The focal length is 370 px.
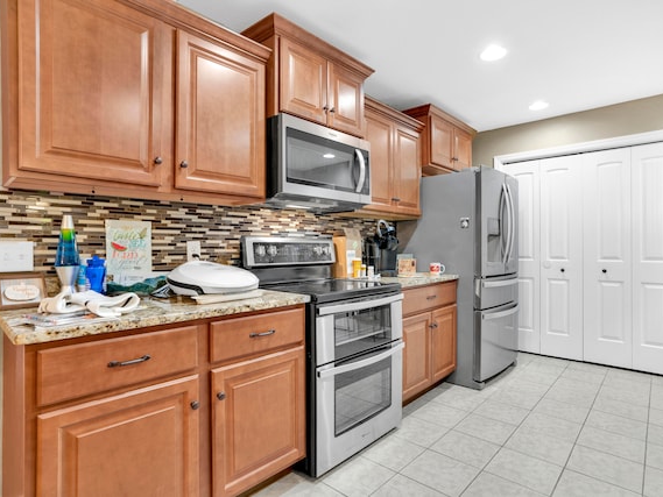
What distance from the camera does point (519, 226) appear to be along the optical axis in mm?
3846

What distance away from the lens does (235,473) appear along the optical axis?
1.54 m

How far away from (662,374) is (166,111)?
4.26 m

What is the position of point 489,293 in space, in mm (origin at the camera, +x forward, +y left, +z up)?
(3052, -1295, -371)

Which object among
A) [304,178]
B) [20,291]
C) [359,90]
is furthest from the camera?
[359,90]

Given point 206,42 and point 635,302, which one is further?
point 635,302

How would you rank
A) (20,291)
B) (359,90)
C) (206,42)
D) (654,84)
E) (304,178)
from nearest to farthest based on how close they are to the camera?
1. (20,291)
2. (206,42)
3. (304,178)
4. (359,90)
5. (654,84)

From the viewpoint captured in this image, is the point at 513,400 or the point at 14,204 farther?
the point at 513,400

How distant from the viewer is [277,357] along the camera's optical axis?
5.51 feet

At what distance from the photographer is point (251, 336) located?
5.18 ft

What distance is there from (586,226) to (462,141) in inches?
56.4

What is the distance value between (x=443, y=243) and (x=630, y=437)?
172 centimetres

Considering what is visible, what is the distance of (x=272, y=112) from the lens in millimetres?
2041

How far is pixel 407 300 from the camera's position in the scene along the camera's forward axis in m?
2.55

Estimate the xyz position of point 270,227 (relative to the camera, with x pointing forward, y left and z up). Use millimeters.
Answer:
(2478, 400, 139)

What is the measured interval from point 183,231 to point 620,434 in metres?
2.81

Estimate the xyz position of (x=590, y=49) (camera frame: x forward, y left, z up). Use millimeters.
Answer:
(2439, -1691, 1302)

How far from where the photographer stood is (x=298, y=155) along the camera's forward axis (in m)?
2.09

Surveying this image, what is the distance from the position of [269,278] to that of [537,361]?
291cm

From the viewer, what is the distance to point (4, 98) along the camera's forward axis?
1.34 m

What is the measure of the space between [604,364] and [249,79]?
3891mm

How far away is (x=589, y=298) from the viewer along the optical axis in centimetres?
356

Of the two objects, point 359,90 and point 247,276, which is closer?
point 247,276
